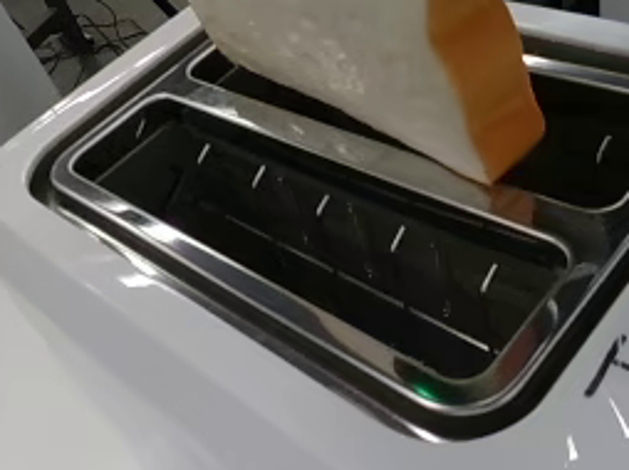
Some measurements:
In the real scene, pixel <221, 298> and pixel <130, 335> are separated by 2.4 cm, point to point.
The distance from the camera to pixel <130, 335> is 16.9 cm.
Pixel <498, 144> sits 16.2 cm from the camera.
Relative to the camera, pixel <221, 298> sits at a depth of 16.2 cm.
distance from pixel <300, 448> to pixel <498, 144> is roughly 7.6 cm
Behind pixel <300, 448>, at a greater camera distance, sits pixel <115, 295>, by 3.6 cm.
